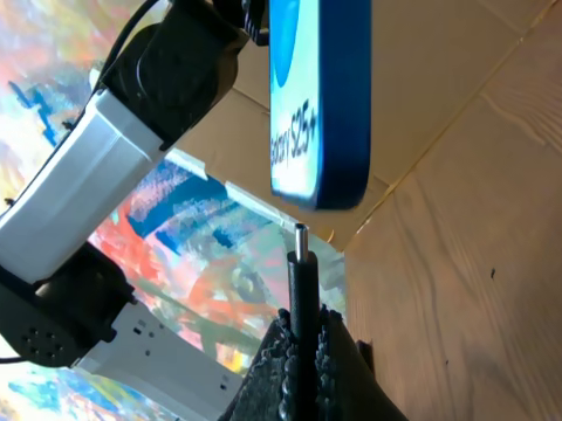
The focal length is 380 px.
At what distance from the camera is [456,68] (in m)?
0.73

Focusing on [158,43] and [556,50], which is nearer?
[158,43]

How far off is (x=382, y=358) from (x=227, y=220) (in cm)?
54.9

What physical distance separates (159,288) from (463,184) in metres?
0.87

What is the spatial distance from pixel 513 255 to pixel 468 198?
0.16 metres

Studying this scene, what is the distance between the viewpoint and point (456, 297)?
0.49 meters

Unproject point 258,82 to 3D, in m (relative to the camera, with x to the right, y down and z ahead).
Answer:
(-0.048, -0.273, 0.808)

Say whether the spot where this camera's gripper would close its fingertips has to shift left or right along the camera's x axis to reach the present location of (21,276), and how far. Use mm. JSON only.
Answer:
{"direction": "left", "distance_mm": 212}

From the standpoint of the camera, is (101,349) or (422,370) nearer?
(101,349)

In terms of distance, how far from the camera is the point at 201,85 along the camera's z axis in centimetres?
23.6

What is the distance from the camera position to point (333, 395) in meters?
0.06

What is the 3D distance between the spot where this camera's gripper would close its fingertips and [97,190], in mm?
227

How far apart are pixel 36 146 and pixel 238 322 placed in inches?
27.79

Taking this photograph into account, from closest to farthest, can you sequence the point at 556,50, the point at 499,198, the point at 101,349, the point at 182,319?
1. the point at 101,349
2. the point at 499,198
3. the point at 556,50
4. the point at 182,319

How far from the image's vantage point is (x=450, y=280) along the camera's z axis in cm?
51.9

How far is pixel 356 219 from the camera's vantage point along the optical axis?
0.92 meters

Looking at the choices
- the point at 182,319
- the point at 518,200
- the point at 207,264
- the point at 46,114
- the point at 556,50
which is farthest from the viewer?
the point at 182,319

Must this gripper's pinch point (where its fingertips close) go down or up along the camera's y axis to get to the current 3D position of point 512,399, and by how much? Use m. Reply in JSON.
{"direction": "down", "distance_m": 0.143}

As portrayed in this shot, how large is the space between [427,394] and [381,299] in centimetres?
22.4

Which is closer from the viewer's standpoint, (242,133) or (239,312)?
(242,133)

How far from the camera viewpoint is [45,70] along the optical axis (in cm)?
85.0

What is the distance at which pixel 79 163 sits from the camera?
26.3cm

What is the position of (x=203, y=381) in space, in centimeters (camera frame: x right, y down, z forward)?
(-8.0, 17.7, 39.4)

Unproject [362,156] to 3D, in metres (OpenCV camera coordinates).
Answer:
(0.012, -0.008, 0.056)

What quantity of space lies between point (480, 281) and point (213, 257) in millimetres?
731

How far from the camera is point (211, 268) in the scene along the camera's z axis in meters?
1.07

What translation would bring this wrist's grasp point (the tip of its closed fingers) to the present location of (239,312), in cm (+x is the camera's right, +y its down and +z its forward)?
(-12.4, 26.7, 103.2)
